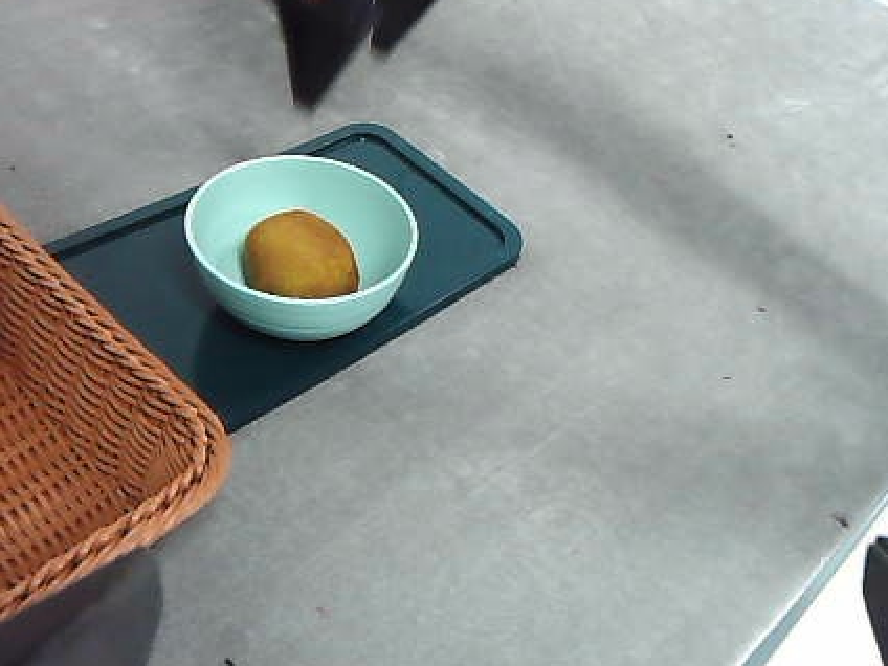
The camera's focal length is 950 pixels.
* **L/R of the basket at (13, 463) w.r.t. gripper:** Left
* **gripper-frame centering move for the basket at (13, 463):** Left 0.229 metres, down 0.133 metres
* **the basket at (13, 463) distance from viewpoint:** 0.433 metres
